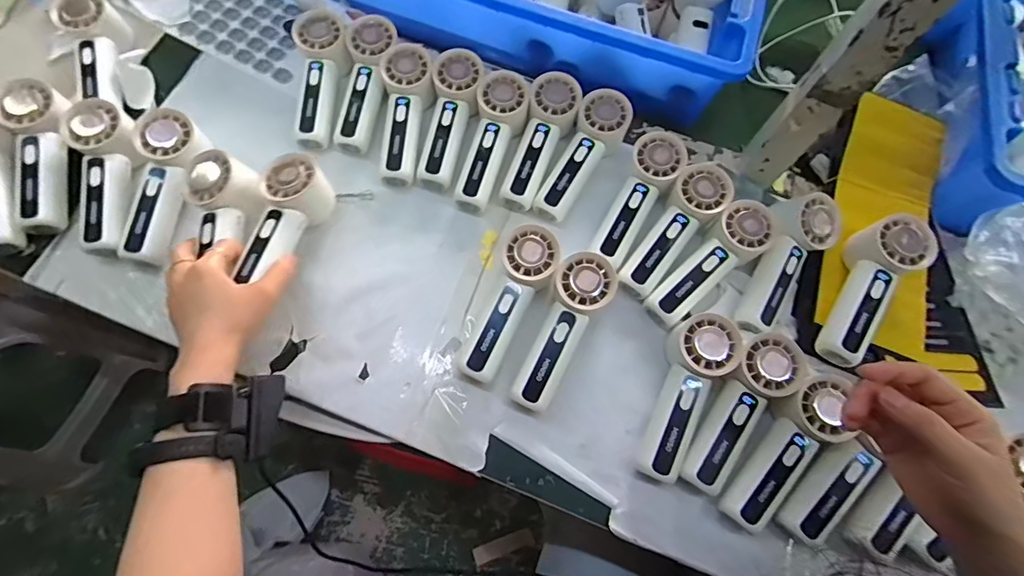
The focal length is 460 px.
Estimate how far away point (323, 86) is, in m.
0.500
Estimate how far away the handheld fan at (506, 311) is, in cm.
44.5
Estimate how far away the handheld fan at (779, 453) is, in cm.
43.4
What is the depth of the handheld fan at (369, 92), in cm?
52.0
